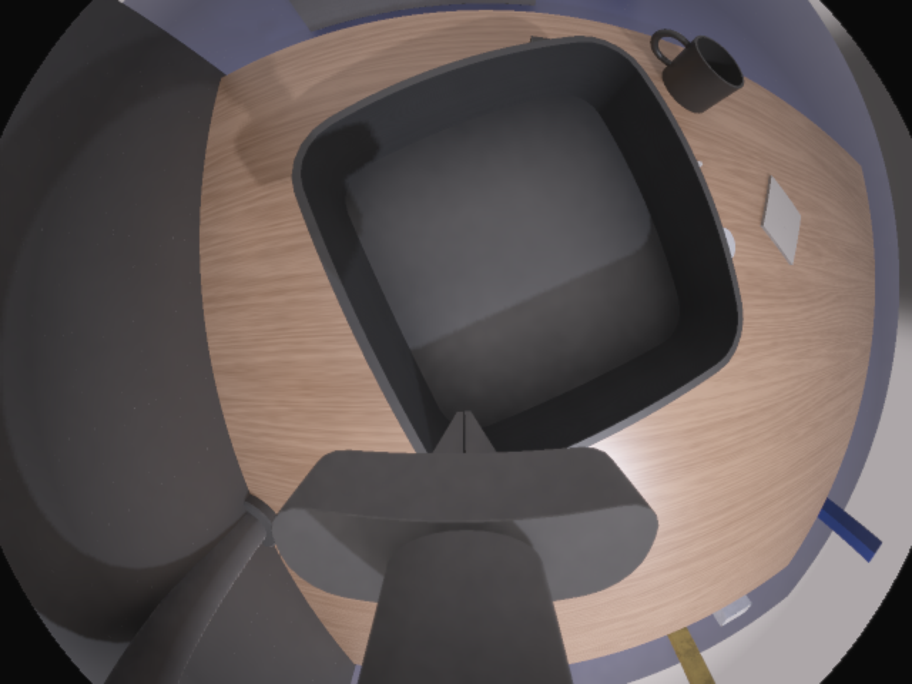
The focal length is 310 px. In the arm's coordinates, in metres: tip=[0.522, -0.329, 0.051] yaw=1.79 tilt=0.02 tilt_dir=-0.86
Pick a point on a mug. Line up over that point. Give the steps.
Mug: pixel (684, 84)
Going straight down, the gripper lands at: (465, 364)
Gap right in the picture ≈ 0.247 m
Gap up in the picture ≈ 0.309 m
Picture right, in the arm's axes = (cos(yaw), sin(yaw)) = (cos(1.79), sin(1.79)) = (-0.217, 0.976)
Picture up, in the arm's axes = (-sin(yaw), cos(yaw)) = (-0.976, -0.217)
Move = gap right × picture right + gap up × picture up = 0.247 × (-0.217, 0.976) + 0.309 × (-0.976, -0.217) = (-0.355, 0.174) m
Target = tip + move = (0.522, -0.329) + (-0.355, 0.174) = (0.167, -0.155) m
Distance to move = √((-0.355)² + 0.174²) = 0.395 m
Lined up already (within 0.02 m)? 0.395 ≥ 0.02, so no
